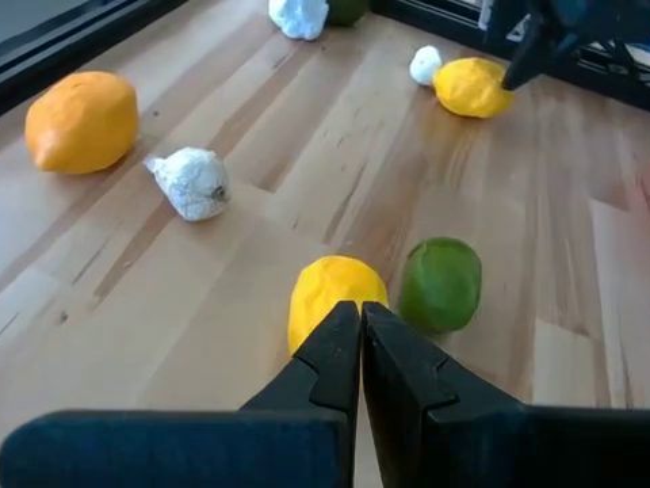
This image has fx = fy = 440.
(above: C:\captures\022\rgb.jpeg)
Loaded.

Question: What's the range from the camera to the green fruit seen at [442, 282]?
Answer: Approximately 220 mm.

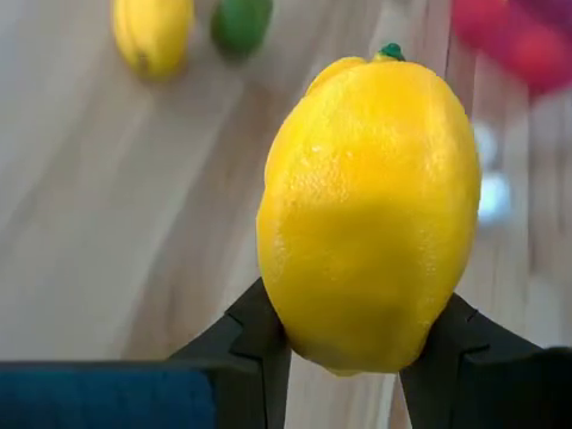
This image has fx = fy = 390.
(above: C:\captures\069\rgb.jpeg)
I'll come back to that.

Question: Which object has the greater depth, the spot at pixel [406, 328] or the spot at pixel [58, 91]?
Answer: The spot at pixel [58, 91].

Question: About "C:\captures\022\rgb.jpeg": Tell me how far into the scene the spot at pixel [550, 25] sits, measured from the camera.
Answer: Approximately 306 mm.

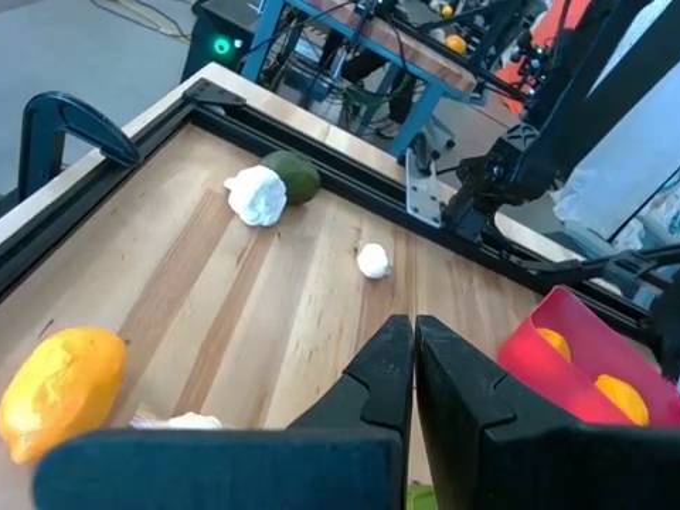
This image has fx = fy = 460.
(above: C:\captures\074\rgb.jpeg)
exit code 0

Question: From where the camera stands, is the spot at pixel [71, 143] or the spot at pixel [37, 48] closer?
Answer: The spot at pixel [71, 143].

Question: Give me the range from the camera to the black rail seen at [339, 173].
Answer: Approximately 578 mm.

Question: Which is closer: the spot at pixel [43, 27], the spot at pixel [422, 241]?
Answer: The spot at pixel [422, 241].

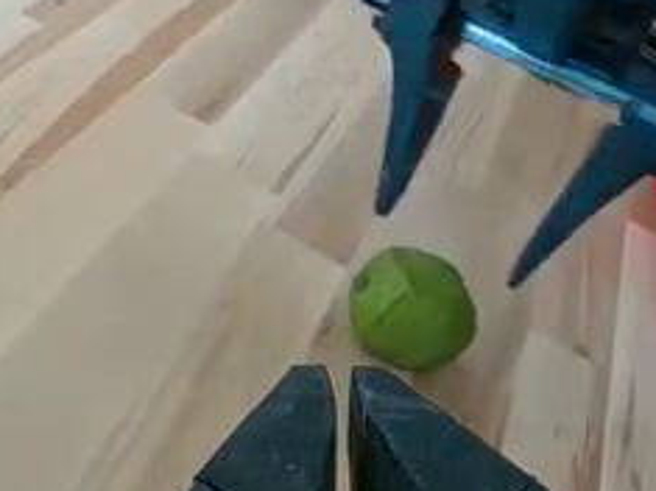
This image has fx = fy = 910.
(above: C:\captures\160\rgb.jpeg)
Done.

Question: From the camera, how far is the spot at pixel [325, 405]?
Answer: Approximately 92 mm.

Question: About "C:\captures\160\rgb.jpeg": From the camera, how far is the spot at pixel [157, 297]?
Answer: Approximately 349 mm.

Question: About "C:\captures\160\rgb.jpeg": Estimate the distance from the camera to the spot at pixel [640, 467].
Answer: Approximately 394 mm.

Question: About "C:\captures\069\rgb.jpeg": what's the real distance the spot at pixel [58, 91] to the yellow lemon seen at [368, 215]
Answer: Approximately 233 mm.

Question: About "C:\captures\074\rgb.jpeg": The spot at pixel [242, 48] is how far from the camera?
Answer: Approximately 1925 mm.

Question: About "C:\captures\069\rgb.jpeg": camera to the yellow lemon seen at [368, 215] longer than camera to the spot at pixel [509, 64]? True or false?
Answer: False.

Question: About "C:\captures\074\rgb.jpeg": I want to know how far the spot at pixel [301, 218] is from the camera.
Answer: Approximately 509 mm.

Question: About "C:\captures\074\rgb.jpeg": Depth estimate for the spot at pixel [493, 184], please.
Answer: Approximately 539 mm.

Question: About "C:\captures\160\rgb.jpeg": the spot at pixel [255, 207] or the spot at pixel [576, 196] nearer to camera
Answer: The spot at pixel [576, 196].

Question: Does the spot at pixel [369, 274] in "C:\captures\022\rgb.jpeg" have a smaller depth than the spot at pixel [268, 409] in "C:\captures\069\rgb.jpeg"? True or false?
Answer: False.

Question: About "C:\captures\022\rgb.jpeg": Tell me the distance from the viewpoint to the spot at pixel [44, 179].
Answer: Approximately 256 mm.

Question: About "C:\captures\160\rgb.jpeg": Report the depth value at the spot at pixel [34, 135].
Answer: Approximately 385 mm.

